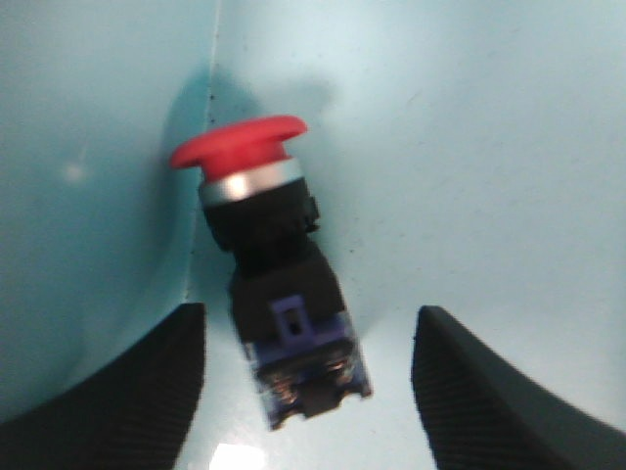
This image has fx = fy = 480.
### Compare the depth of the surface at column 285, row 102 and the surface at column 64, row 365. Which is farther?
the surface at column 285, row 102

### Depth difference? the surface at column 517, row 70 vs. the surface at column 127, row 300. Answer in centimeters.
5.1cm

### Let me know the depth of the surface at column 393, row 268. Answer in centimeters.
17.2cm

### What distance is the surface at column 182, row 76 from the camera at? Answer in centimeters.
14.0cm

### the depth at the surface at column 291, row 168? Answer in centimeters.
13.3cm

